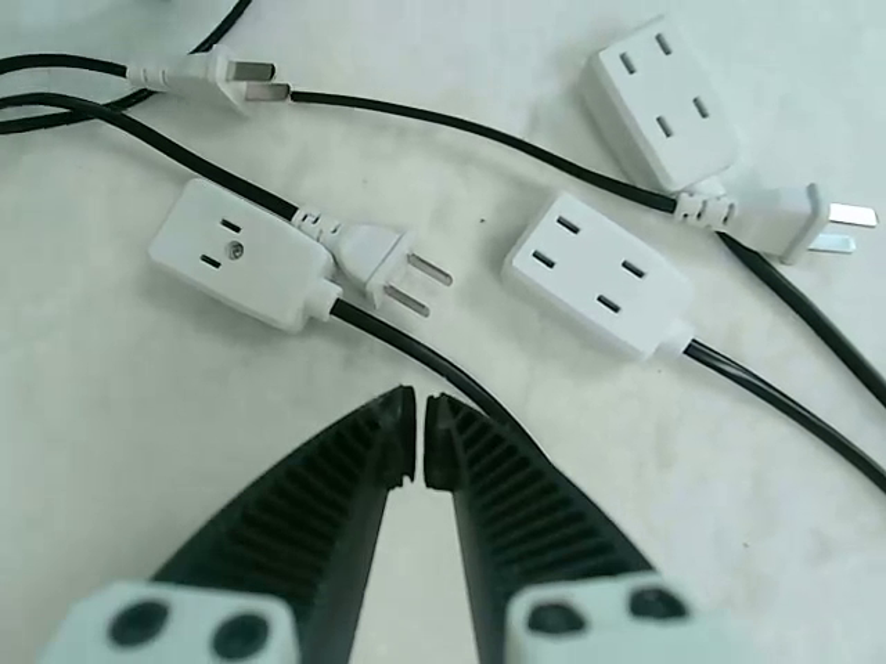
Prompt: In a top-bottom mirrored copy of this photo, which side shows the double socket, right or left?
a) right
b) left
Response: a) right

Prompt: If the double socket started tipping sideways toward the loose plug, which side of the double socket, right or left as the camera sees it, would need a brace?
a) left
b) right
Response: a) left

